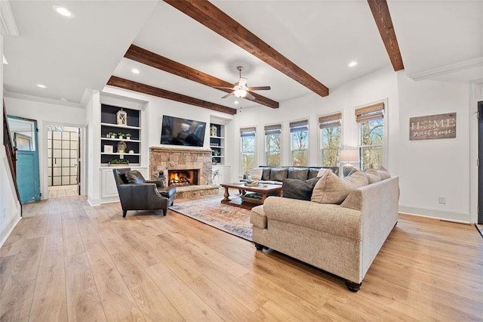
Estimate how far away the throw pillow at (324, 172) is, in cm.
490.0
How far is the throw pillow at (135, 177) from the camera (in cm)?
380.4
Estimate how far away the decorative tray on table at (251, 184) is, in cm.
460.2
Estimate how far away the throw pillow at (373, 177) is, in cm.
235.7
